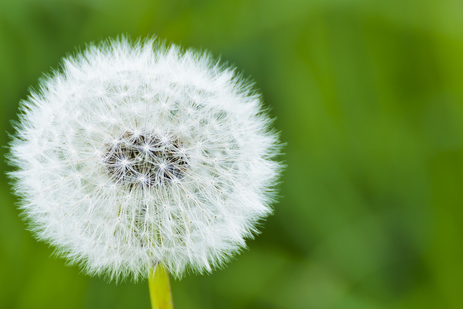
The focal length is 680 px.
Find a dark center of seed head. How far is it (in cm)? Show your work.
Position in the image: (144, 160)
Edges: (104, 158), (187, 163)
Apparent size = √((187 - 104)² + (163 - 158)²) = 83 px
True size ≈ 1.4 cm
Distance = focal length · true size / apparent size = 680 · 1.4 / 83 = 11.5 cm
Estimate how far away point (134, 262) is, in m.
0.111
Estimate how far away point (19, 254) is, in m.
0.155
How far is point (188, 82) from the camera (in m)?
0.126
